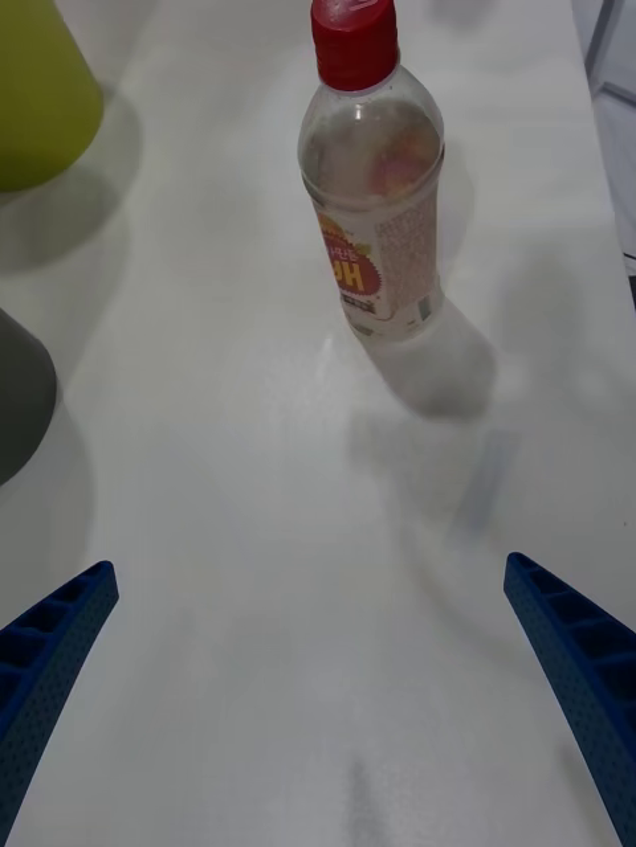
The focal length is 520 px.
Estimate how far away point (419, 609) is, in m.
0.312
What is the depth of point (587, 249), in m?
0.358
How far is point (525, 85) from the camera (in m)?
0.409
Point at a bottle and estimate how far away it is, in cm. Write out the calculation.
Pixel: (371, 197)
Edge pixels: (301, 170), (440, 170)
Span in the image = 440 - 301 = 139 px
True span ≈ 6.3 cm
Distance = focal length · true span / span in the image = 520 · 6.3 / 139 = 23.6 cm
